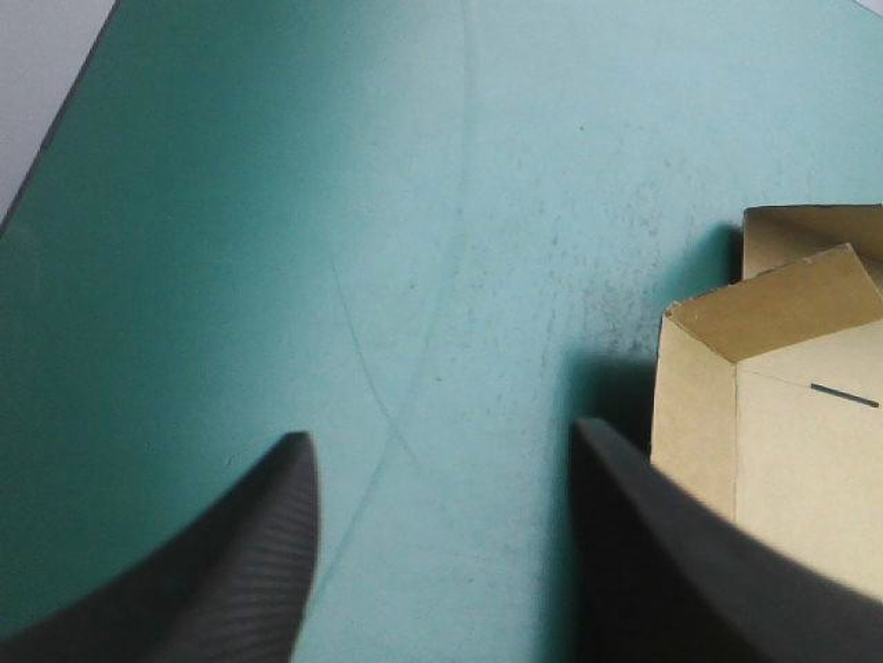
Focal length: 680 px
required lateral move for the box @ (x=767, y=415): Right.
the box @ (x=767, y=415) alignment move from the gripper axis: Right 20.7 cm / down 14.8 cm.
